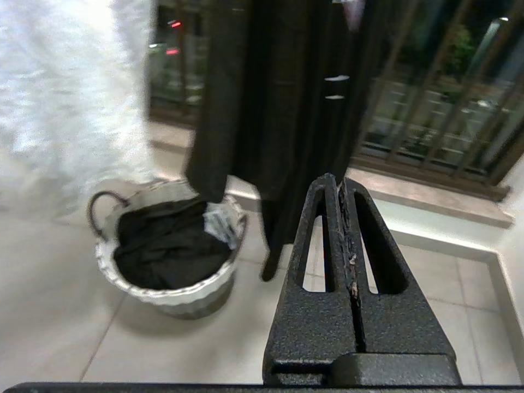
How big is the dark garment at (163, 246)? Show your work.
True span: about 24.1 cm
Opposite edges: (115, 259), (211, 235)
Span in the image = sqrt((211 - 115)^2 + (259 - 235)^2) = 99 px
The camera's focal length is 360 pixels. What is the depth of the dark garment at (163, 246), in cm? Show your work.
Distance = focal length * true span / span in the image = 360 * 24.1 / 99 = 87.6 cm
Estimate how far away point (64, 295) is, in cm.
106.7
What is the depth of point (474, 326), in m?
1.257
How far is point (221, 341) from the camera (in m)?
1.056
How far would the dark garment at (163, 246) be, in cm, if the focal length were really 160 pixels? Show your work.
Distance = focal length * true span / span in the image = 160 * 24.1 / 99 = 38.9 cm
